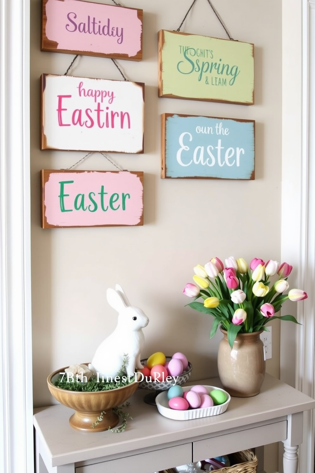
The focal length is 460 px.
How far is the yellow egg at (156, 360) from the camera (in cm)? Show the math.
Edges: (146, 363), (165, 357)
True span ≈ 6.2 cm
Span in pixels = √((165 − 146)² + (363 − 357)²) = 20 px
Depth = focal length × true span / span in pixels = 460 × 6.2 / 20 = 142.6 cm
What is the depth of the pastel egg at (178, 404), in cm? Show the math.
Edges: (168, 404), (188, 404)
True span ≈ 5.8 cm
Span in pixels = 188 − 168 = 20 px
Depth = focal length × true span / span in pixels = 460 × 5.8 / 20 = 133.4 cm
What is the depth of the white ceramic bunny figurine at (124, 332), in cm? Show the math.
Edges: (121, 287), (99, 377)
True span ≈ 26.4 cm
Span in pixels = √((121 − 99)² + (377 − 287)²) = 93 px
Depth = focal length × true span / span in pixels = 460 × 26.4 / 93 = 130.6 cm
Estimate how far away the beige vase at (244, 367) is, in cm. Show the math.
Edges: (241, 333), (241, 397)
True span ≈ 20.1 cm
Span in pixels = 397 − 333 = 64 px
Depth = focal length × true span / span in pixels = 460 × 20.1 / 64 = 144.5 cm
